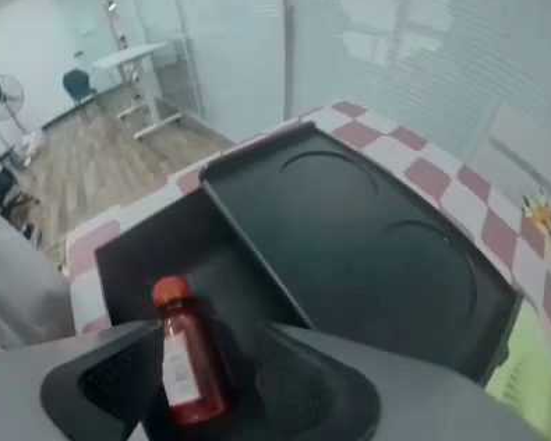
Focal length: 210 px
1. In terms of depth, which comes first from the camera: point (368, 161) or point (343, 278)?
point (343, 278)
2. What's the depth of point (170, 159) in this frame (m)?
1.380
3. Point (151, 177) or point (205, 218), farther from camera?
point (151, 177)
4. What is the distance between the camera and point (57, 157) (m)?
1.394
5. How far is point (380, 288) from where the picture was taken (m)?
0.121
